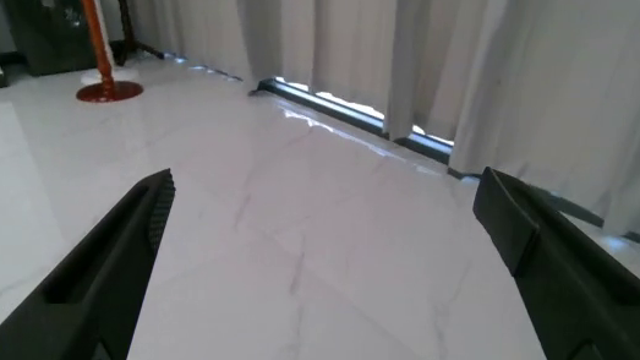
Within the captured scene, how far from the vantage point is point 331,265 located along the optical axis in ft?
3.849

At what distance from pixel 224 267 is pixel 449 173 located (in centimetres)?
101.3

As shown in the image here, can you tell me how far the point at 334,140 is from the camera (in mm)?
1903

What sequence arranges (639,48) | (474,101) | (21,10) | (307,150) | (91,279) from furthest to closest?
(21,10), (307,150), (474,101), (639,48), (91,279)

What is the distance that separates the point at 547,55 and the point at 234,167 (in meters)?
1.204

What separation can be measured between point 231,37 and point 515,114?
169.9 centimetres

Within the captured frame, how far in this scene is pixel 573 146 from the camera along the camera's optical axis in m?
1.426

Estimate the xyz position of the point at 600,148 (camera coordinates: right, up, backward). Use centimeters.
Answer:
(91.8, 10.1, -135.8)

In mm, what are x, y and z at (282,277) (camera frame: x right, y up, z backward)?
(-107, -277, -1120)

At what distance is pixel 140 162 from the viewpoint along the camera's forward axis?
1642mm

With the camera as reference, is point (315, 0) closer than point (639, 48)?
No

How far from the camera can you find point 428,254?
1249mm

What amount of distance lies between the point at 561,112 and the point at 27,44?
2984 millimetres

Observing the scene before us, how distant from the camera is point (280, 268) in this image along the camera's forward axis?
1.150 metres

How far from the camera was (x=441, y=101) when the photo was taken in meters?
1.716

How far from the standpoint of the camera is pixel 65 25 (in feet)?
8.268

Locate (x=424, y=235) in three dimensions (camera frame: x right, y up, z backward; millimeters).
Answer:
(341, -184, -1328)

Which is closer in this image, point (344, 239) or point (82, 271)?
point (82, 271)

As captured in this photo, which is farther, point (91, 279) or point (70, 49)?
point (70, 49)

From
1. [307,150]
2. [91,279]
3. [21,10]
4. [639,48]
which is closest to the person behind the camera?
[91,279]

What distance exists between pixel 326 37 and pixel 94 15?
124.6cm

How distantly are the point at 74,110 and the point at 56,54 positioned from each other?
77.5 cm

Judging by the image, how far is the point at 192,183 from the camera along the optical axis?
152.0 cm
